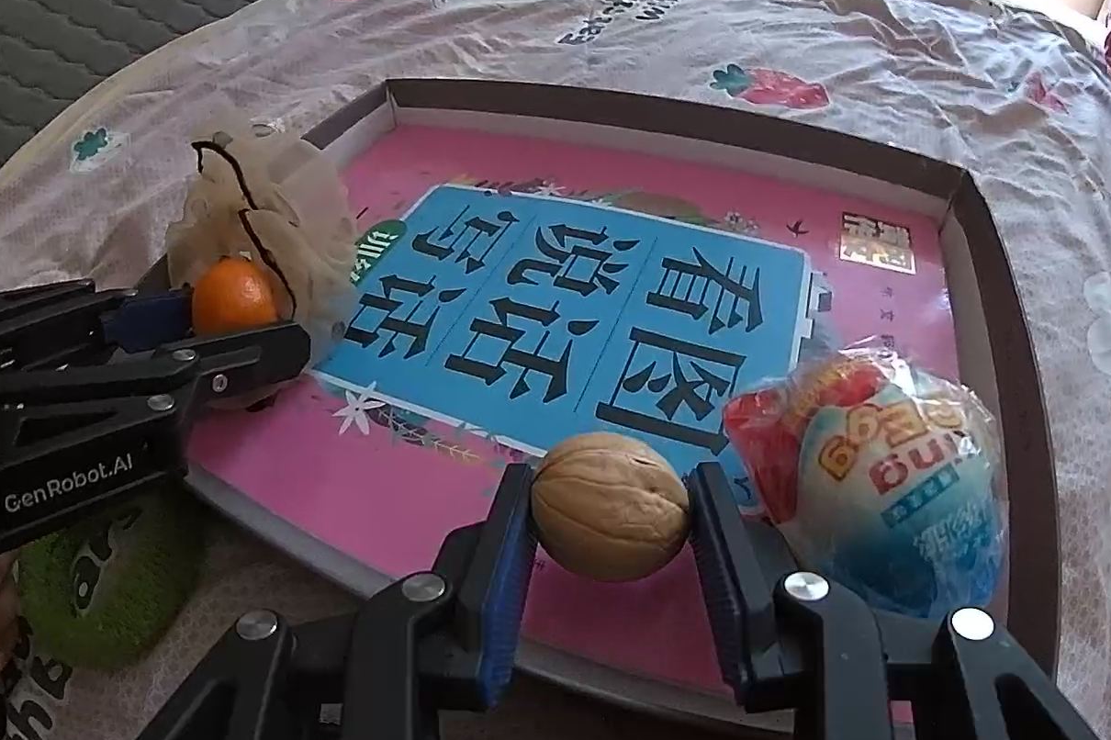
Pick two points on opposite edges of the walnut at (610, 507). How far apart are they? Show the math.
Physical size ~ 3.0 cm
Edges: (610, 433), (610, 582)
Size in pixels = 582 - 433 = 149 px
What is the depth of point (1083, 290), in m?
0.20
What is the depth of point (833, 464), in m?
0.10
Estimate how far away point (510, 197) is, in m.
0.23
